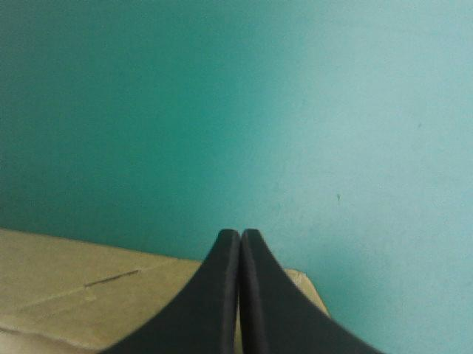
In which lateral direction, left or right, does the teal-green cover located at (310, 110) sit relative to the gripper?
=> Right.
